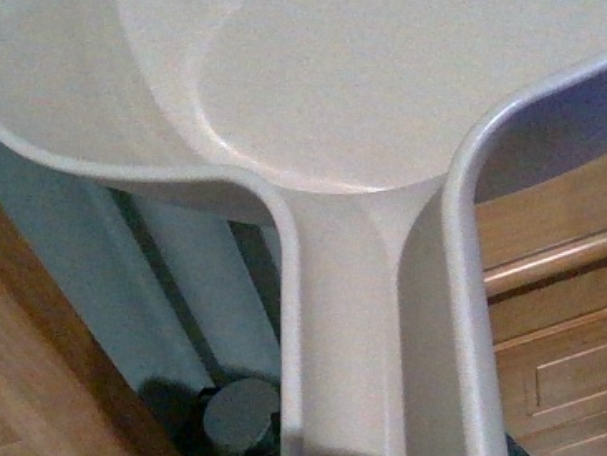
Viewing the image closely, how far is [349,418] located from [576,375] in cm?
57.9

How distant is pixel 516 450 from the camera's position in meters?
0.08

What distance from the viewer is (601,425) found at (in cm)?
66.0

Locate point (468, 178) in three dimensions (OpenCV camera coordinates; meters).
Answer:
(0.022, -0.006, 0.088)

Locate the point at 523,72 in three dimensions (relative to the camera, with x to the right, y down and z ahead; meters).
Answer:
(0.055, -0.039, 0.170)

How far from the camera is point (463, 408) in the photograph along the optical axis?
0.08 m

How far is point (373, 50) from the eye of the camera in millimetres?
194

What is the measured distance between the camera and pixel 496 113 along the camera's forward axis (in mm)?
86

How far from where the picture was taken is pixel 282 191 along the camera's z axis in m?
0.10

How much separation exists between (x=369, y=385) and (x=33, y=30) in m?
0.16

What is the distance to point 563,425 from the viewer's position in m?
0.65

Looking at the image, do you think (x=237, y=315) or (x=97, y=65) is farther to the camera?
(x=237, y=315)

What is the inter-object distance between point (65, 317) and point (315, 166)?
32.5cm

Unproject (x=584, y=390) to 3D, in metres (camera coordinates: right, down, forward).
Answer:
(0.272, 0.156, 0.617)

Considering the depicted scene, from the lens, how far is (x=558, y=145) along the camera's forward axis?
0.341 feet

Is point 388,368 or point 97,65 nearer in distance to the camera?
point 388,368

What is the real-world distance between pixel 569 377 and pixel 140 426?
0.39 meters

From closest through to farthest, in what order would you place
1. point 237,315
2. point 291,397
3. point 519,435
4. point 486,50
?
1. point 291,397
2. point 486,50
3. point 519,435
4. point 237,315

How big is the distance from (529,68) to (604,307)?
442mm

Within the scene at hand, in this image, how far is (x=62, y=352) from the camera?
16.96 inches

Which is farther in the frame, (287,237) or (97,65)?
(97,65)

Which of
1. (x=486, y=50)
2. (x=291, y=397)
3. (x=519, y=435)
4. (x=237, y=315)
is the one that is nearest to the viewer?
(x=291, y=397)

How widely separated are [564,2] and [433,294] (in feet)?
0.39
